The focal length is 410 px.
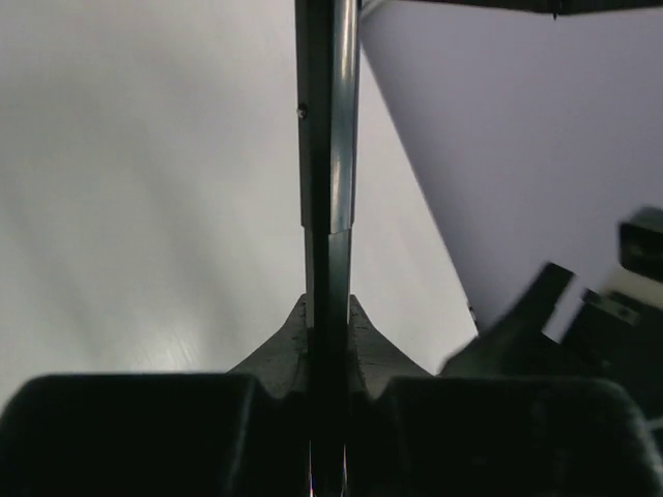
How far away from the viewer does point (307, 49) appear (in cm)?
7.0

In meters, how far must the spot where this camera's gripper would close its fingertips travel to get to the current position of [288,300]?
0.362

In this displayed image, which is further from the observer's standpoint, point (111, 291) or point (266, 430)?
point (111, 291)

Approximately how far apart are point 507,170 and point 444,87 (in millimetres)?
203

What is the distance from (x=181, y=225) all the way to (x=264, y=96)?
24.7 cm

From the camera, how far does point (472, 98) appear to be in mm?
756

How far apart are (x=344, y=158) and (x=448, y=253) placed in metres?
0.746

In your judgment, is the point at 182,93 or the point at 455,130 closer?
the point at 182,93

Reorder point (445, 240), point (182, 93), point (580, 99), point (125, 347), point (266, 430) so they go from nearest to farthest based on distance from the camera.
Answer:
1. point (266, 430)
2. point (125, 347)
3. point (182, 93)
4. point (580, 99)
5. point (445, 240)

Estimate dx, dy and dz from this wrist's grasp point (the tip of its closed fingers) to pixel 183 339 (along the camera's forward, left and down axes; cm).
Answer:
(25.6, 14.9, 7.3)

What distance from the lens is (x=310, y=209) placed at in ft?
0.268

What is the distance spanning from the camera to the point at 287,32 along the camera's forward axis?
65.1 centimetres

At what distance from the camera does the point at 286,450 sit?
5.4 centimetres

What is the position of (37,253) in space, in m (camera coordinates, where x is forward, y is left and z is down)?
(0.343, 0.254, 0.004)

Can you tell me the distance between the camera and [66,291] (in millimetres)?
349

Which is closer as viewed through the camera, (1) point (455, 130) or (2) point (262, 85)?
(2) point (262, 85)

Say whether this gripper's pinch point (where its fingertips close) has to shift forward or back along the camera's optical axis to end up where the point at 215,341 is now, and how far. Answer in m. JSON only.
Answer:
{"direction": "forward", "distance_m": 0.278}

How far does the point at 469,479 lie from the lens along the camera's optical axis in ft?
0.095

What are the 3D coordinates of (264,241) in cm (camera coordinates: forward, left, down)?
(50.5, 8.6, -0.9)

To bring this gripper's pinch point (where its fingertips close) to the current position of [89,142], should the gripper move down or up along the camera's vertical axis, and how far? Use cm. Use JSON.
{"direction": "up", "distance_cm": 12.3}

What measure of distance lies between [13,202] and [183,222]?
148 mm

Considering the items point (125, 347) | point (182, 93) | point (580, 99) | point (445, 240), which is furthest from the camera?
point (445, 240)

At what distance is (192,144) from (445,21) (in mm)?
561

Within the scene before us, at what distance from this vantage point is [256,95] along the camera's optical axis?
22.31 inches

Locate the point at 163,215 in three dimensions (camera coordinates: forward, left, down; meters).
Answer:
(0.425, 0.180, -0.035)

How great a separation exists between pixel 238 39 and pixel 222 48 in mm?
39

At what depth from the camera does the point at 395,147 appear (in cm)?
76.9
